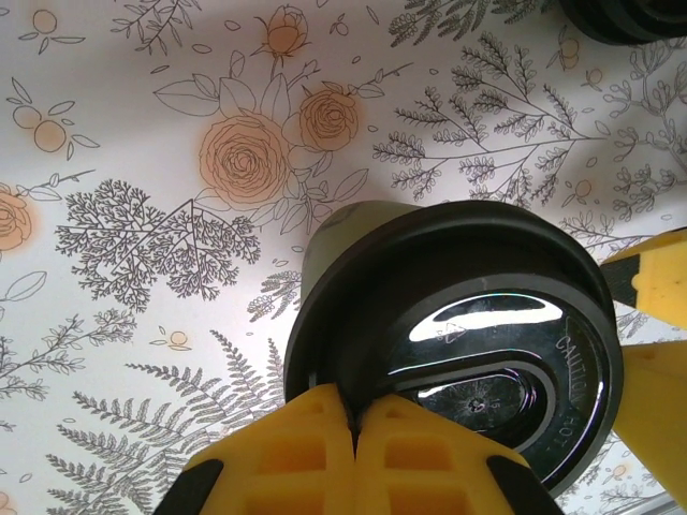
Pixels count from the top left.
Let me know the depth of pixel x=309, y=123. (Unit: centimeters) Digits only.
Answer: 18.6
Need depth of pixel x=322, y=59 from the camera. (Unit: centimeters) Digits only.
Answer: 18.0
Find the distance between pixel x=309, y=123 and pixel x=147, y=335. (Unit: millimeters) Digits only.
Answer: 125
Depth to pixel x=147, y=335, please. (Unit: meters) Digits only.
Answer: 0.199
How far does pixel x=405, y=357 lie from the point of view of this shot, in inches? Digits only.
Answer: 3.4
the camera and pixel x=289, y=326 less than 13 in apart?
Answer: Yes
